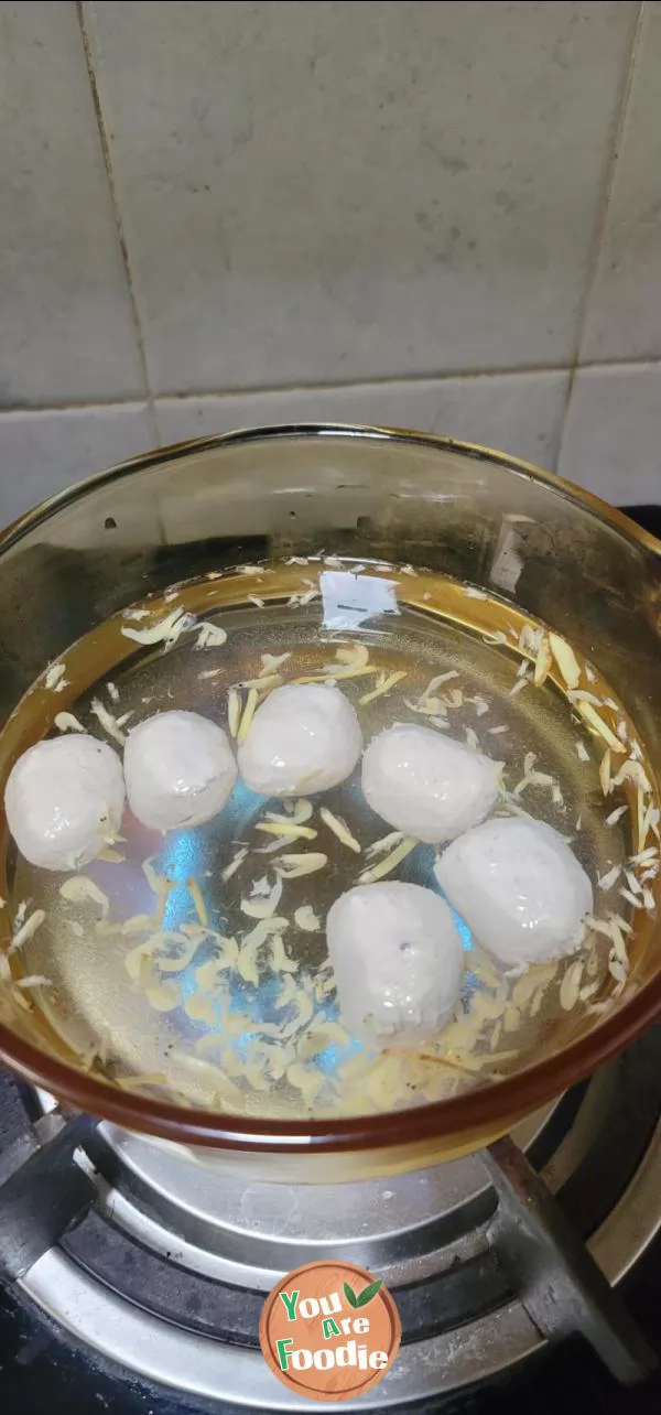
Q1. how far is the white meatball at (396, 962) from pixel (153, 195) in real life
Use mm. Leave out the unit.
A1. 220

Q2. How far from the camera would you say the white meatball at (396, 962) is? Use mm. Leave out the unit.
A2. 358

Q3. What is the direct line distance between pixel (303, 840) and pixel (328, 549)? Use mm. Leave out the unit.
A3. 113

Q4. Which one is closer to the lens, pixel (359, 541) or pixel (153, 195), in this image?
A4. pixel (153, 195)

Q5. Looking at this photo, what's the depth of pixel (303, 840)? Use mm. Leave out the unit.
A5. 410

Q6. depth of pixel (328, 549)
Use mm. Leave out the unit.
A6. 479

